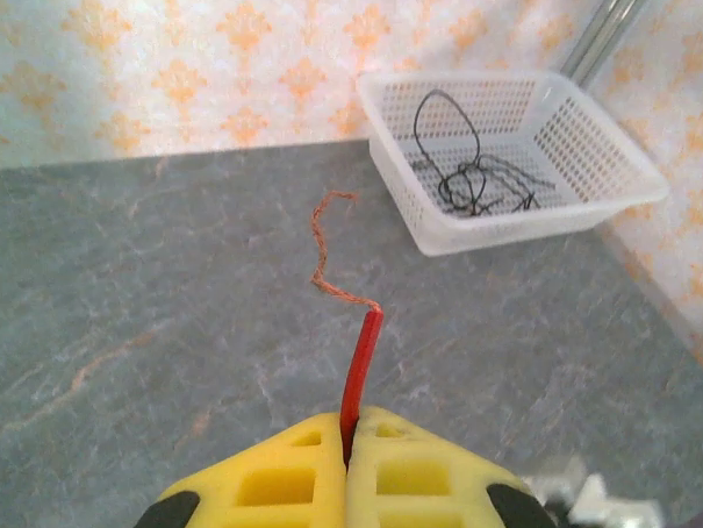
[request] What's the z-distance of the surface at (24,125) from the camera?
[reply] 484mm
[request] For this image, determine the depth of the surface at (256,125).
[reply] 585mm
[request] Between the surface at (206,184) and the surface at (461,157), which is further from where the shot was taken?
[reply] the surface at (461,157)
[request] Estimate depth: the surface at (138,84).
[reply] 492mm
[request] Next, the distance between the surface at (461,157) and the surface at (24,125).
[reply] 546mm
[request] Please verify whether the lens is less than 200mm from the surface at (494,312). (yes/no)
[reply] no
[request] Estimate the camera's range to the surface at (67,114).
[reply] 491mm
